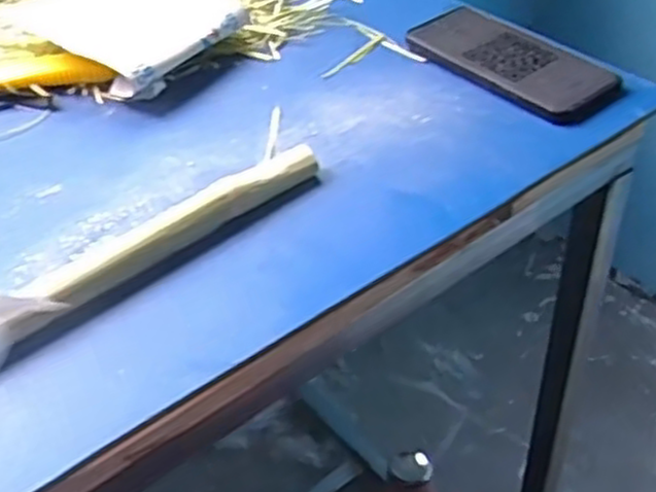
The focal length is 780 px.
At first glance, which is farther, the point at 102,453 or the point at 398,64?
the point at 398,64

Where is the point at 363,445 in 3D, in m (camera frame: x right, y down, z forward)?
(0.060, 0.338, 1.341)

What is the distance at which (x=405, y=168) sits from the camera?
1.746ft

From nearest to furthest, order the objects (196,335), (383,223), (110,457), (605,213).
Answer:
(110,457), (196,335), (383,223), (605,213)

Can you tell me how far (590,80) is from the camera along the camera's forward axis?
0.557m

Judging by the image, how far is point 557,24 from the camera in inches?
59.16

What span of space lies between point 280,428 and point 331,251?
0.943 metres

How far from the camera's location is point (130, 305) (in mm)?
436

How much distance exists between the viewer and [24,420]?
389mm

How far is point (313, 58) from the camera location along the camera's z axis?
0.642 metres

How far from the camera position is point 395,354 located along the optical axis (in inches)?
59.95

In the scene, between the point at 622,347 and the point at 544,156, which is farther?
the point at 622,347

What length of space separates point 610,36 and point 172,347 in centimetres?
120.7

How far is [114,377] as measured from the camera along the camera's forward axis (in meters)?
0.410

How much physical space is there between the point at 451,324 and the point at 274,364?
1180mm

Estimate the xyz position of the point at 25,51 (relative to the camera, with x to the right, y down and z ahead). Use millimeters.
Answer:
(-249, -160, 642)

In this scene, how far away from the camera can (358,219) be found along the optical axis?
494mm

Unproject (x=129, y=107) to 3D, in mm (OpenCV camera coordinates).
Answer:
(-152, -107, 597)

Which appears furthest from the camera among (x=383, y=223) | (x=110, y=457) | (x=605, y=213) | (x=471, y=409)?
(x=471, y=409)

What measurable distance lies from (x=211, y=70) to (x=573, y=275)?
35.0cm

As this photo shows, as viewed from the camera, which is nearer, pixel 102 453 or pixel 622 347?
pixel 102 453

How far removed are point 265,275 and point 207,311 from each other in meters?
0.041

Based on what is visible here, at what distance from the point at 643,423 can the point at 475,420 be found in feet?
1.018
